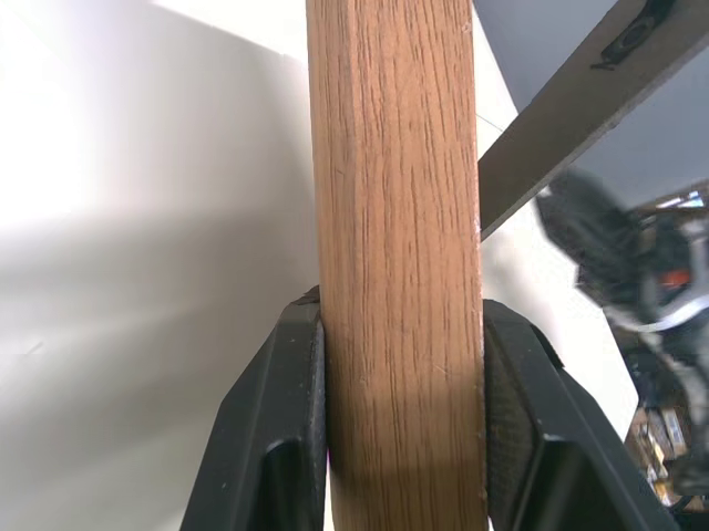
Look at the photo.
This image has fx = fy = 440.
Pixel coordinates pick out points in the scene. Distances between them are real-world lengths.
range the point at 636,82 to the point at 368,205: 6.7 centimeters
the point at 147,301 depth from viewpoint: 13.0 centimeters
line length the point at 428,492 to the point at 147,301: 9.8 centimeters
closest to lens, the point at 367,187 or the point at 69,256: the point at 367,187
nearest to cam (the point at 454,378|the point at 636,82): the point at 454,378
